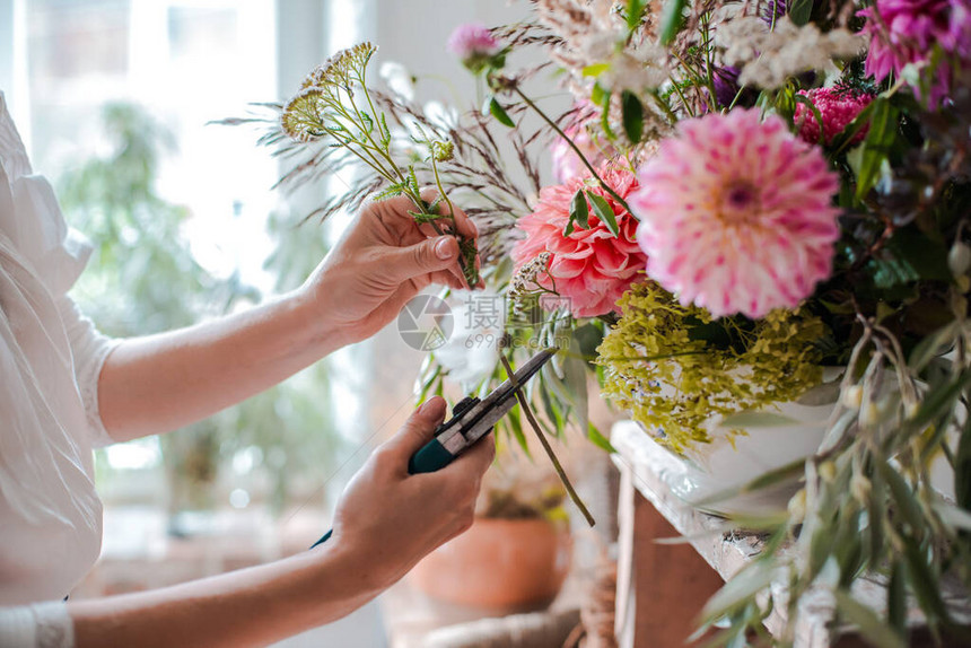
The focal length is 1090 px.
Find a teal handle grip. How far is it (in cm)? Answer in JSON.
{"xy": [417, 466], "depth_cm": 74.9}
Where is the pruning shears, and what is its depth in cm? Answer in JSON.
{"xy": [471, 421], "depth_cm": 74.7}
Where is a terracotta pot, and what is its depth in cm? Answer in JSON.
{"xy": [498, 566], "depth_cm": 121.2}
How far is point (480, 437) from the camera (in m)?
0.753
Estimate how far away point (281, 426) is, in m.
1.783
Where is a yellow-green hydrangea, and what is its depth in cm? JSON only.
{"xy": [703, 366], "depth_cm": 67.3}
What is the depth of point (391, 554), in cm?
72.5
